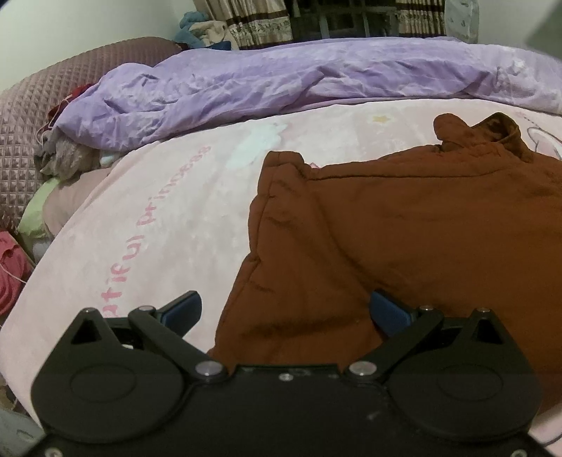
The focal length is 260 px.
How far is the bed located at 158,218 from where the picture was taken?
12.4 inches
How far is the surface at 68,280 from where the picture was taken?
10.3 inches
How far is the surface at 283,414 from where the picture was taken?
1.8 inches
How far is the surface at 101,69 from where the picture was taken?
36.7 inches
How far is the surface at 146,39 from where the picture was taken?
51.7 inches
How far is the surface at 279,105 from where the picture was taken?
19.5 inches
